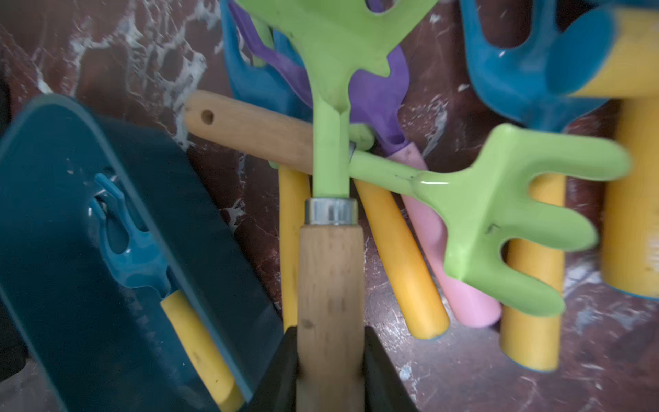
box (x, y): <220, 227>
